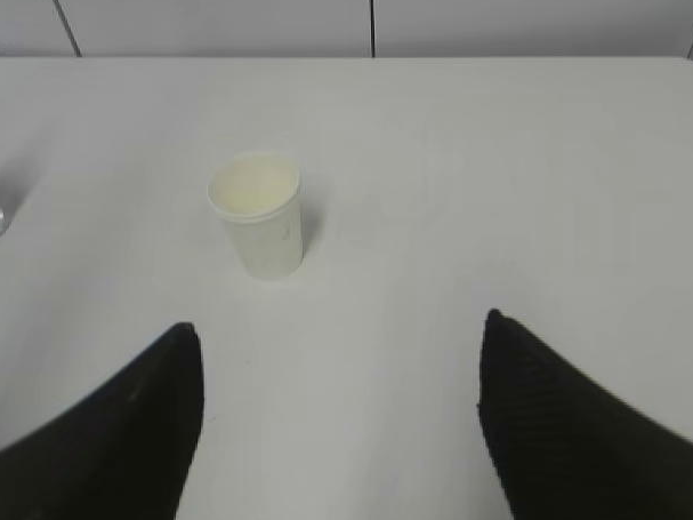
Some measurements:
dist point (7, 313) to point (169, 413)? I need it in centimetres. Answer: 45.9 centimetres
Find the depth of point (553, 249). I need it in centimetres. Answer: 48.3 centimetres
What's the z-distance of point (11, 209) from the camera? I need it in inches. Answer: 22.1 inches
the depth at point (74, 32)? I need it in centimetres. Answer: 74.1 centimetres
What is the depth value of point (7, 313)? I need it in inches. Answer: 18.9 inches
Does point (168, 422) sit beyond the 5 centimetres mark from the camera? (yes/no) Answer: Yes
